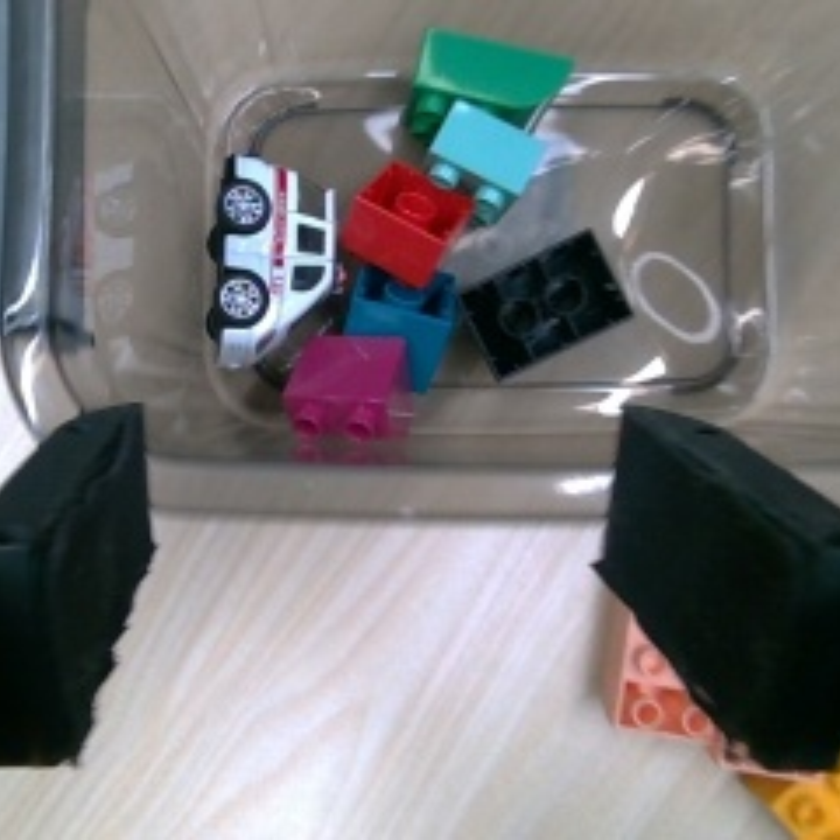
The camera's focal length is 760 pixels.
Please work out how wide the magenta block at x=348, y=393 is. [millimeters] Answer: About 37 mm
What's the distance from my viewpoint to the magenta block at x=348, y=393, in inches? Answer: About 8.9 in
